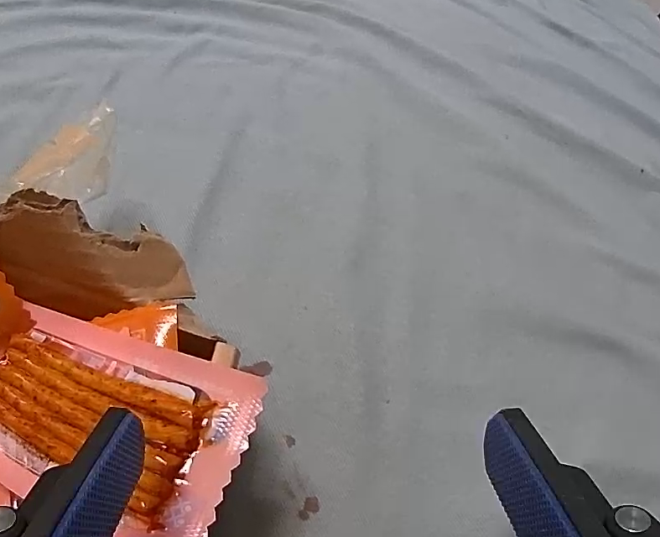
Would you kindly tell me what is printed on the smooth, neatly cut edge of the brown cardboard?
The top edge of the brown cardboard is actually ragged and torn, not neatly cut, and no print is visible on it.
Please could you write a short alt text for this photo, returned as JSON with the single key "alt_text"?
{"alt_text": "Two gripper fingers above a wrinkled cloth, with packaged snack sticks and torn cardboard at the lower left."}
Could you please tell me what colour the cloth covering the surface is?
Pale grey-blue
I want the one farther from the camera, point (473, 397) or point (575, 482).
point (473, 397)
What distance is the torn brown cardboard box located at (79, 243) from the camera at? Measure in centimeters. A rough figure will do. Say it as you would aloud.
seventeen centimetres
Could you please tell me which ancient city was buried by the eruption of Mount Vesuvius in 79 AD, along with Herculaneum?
The Roman city of Pompeii was buried by that eruption.
